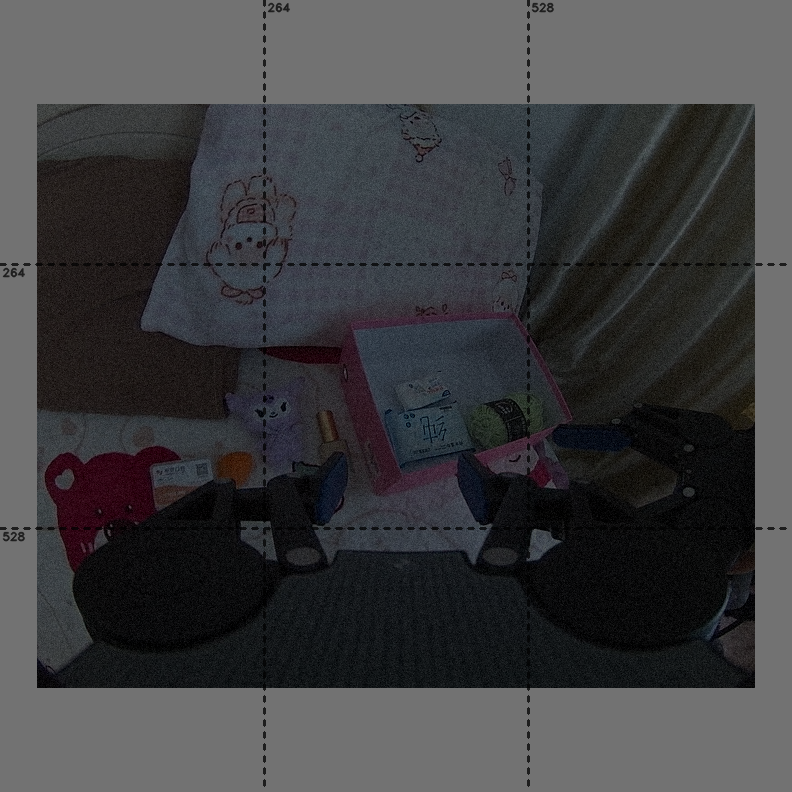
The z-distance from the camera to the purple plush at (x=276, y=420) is 394 millimeters.
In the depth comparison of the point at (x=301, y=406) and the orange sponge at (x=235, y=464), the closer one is the orange sponge at (x=235, y=464).
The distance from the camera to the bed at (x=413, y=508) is 421 millimeters.
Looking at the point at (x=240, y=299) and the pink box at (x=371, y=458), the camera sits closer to the point at (x=240, y=299).
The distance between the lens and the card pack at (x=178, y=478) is 319 millimeters.
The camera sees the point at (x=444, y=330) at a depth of 504 millimeters.
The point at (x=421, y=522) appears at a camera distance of 413 millimeters.
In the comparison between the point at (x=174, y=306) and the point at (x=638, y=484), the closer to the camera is the point at (x=174, y=306).
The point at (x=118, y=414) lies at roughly 336 millimeters from the camera.
